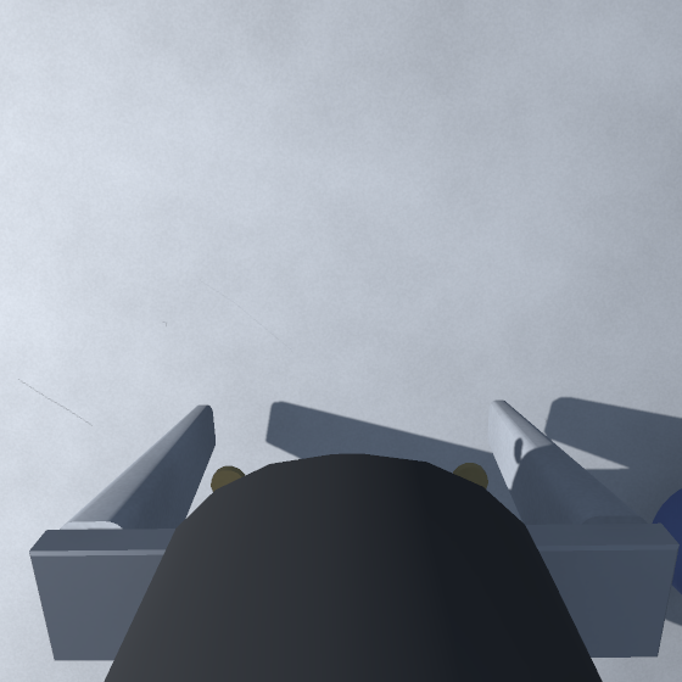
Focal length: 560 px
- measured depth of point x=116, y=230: 6 inches
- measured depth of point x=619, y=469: 6 inches
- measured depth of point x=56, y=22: 6 inches
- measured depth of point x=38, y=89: 6 inches
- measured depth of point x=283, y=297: 6 inches
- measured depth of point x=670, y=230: 6 inches
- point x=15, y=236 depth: 6 inches
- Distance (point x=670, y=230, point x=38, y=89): 7 inches
